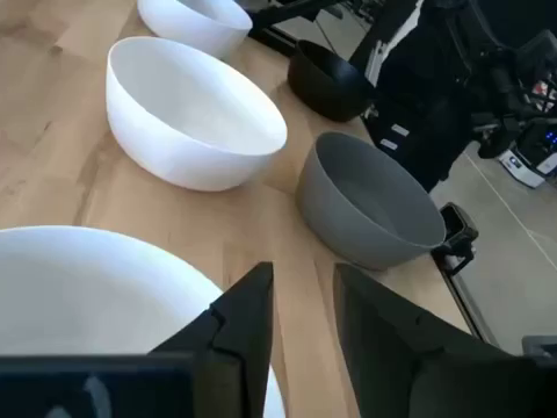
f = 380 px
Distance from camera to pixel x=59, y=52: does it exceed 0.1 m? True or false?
True.

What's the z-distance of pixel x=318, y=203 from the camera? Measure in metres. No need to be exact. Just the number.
0.33

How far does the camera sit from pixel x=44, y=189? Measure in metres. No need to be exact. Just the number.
0.22

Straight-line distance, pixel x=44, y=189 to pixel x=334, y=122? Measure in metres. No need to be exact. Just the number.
0.46

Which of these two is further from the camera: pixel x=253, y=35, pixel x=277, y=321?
pixel x=253, y=35

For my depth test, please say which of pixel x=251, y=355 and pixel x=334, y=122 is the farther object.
pixel x=334, y=122

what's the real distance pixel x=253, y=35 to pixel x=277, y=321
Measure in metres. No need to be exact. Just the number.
0.58

